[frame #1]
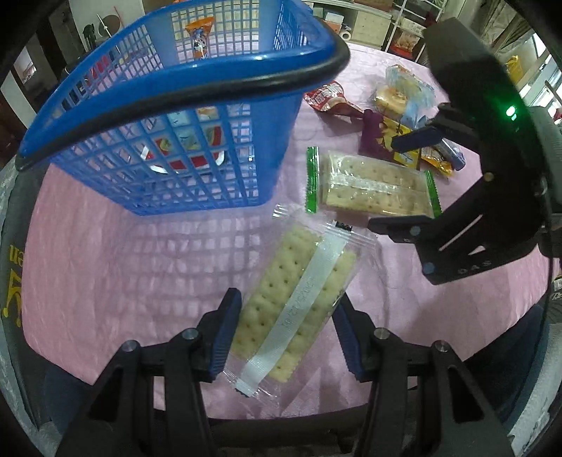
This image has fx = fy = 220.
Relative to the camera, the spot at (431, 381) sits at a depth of five centimetres.
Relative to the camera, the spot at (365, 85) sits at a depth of twenty-three centimetres.
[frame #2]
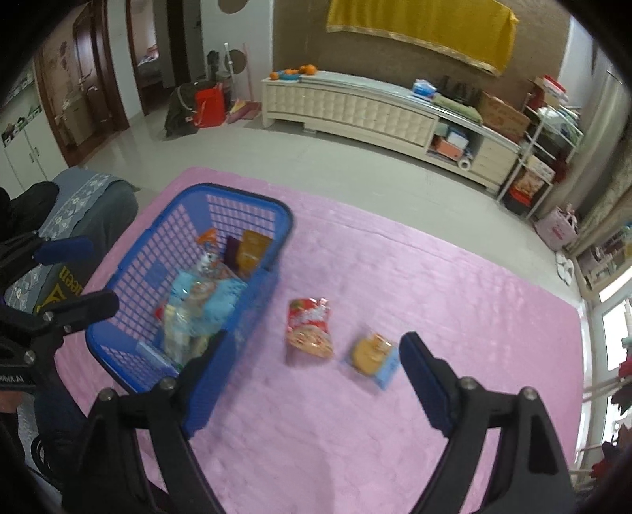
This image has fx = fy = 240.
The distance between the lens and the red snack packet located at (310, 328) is thirty-one centimetres.
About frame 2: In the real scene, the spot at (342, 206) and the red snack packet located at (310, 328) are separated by twenty-five centimetres, point to point.
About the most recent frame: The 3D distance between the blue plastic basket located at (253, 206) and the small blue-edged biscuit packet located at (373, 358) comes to twenty-four centimetres.
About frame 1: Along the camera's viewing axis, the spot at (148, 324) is fifteen centimetres out.
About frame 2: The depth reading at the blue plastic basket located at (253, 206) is twenty-eight centimetres.
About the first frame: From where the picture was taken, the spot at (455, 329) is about seventeen centimetres away.
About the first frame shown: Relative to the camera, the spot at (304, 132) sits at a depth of twenty-one centimetres.
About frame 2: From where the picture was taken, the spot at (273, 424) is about twenty-six centimetres away.
